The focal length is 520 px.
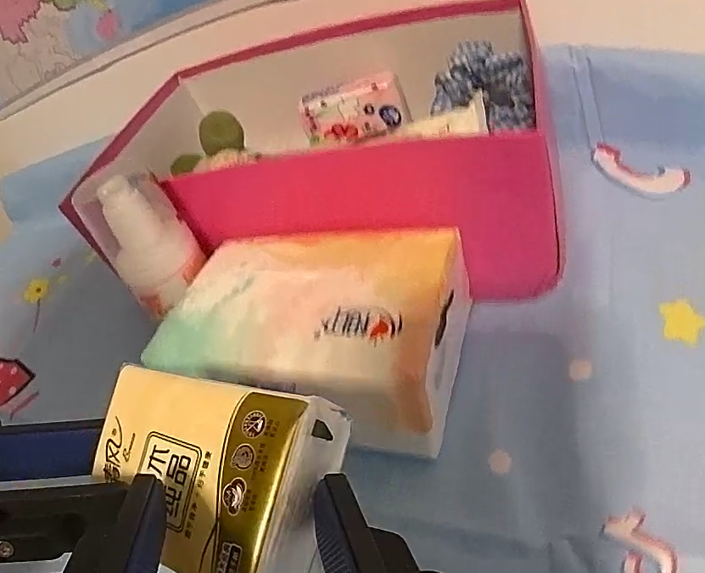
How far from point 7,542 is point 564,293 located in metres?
0.245

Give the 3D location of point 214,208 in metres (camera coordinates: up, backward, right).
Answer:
(0.040, -0.256, -0.068)

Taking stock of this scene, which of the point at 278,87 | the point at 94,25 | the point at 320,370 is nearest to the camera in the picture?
the point at 320,370

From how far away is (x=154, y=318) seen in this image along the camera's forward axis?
265 millimetres

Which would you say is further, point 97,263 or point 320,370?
point 97,263

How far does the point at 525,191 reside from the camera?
201 millimetres

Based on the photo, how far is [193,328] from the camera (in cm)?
21.4

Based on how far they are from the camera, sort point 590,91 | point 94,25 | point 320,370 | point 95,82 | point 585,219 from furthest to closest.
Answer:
point 95,82 → point 94,25 → point 590,91 → point 585,219 → point 320,370

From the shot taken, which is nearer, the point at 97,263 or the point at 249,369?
the point at 249,369

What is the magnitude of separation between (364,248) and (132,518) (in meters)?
0.156

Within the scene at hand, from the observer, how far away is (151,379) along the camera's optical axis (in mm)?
131

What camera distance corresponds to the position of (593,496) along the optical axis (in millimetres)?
165

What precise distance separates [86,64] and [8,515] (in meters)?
0.513

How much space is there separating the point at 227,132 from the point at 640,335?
245mm

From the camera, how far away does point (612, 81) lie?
0.308 metres

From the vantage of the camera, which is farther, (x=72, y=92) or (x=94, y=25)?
(x=72, y=92)

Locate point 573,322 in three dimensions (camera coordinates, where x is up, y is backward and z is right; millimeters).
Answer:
(-13, -228, 103)

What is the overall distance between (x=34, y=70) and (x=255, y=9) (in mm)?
298

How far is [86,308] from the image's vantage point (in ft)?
1.197

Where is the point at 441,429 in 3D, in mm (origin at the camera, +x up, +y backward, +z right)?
(-54, -196, 36)

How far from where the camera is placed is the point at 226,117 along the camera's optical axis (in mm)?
295

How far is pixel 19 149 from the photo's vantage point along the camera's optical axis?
59.6 cm

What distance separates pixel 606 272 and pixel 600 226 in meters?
0.039
